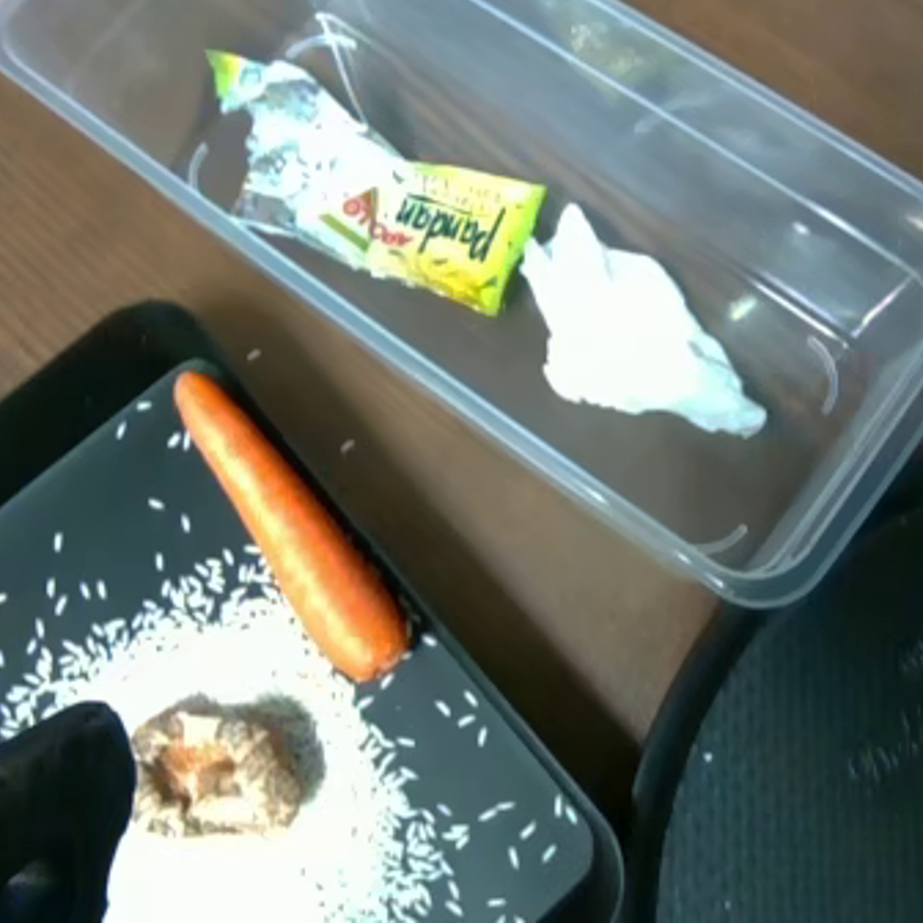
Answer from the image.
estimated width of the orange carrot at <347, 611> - 2.6 centimeters
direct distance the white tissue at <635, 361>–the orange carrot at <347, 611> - 13.1 centimeters
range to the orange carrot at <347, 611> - 30.4 centimeters
